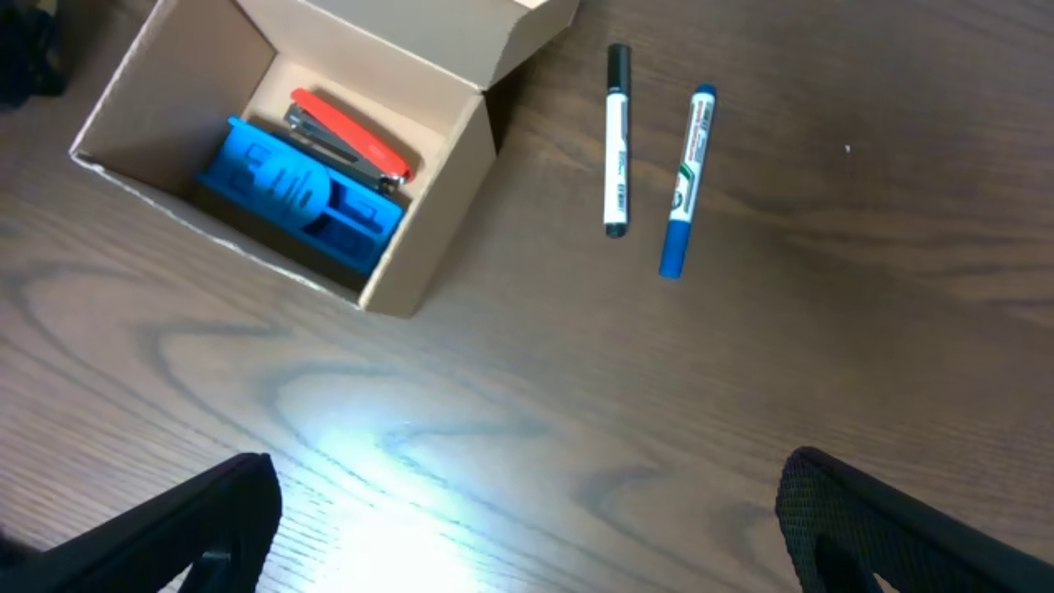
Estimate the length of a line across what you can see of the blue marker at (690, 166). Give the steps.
Actual size ≈ 13.9 cm
Opposite edges: (670, 277), (706, 85)
Size in pixels = √((706 − 670)² + (277 − 85)²) = 195 px
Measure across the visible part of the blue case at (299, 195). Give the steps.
Actual size ≈ 4.8 cm
Opposite edges: (283, 226), (317, 164)
Size in pixels = √((317 − 283)² + (226 − 164)²) = 71 px
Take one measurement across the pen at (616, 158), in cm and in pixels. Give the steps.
Actual size ≈ 14.2 cm
Opposite edges: (616, 43), (616, 236)
Size in pixels = 236 − 43 = 193 px
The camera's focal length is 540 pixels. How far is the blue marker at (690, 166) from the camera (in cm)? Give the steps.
Depth = focal length × actual size / size in pixels = 540 × 13.9 / 195 = 38.5 cm
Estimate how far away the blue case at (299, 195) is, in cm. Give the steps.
Depth = focal length × actual size / size in pixels = 540 × 4.8 / 71 = 36.5 cm
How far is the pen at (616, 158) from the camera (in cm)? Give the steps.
Depth = focal length × actual size / size in pixels = 540 × 14.2 / 193 = 39.7 cm
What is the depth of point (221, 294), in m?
0.384
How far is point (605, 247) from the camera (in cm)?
37.7
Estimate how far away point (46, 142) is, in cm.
40.1
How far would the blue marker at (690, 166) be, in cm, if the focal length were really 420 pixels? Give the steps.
Depth = focal length × actual size / size in pixels = 420 × 13.9 / 195 = 29.9 cm
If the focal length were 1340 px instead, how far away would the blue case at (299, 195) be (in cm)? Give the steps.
Depth = focal length × actual size / size in pixels = 1340 × 4.8 / 71 = 90.6 cm
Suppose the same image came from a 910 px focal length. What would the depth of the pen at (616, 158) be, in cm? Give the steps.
Depth = focal length × actual size / size in pixels = 910 × 14.2 / 193 = 67.0 cm
